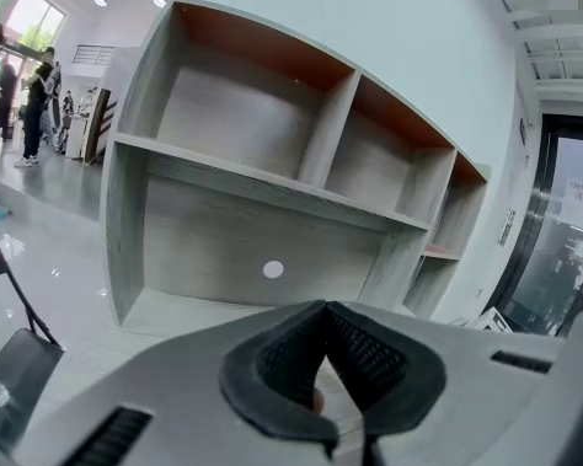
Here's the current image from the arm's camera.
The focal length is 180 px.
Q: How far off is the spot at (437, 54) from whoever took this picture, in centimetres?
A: 31.5
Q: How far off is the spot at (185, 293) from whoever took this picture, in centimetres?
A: 43.3
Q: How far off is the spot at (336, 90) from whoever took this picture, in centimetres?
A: 27.7
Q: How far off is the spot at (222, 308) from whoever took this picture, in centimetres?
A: 45.3
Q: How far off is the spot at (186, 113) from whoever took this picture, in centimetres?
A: 29.7
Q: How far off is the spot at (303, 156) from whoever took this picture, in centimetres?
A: 37.3
